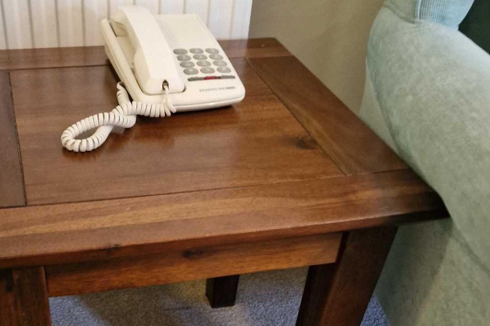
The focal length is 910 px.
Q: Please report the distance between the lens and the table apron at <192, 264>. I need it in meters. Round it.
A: 1.08 m
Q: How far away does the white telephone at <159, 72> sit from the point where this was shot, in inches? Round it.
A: 47 in
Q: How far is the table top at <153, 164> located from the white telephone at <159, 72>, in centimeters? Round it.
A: 15 cm
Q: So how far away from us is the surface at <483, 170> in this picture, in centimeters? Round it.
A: 102 cm
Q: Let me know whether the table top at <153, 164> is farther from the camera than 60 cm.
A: Yes
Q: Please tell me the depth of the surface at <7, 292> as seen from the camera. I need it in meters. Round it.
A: 1.04 m
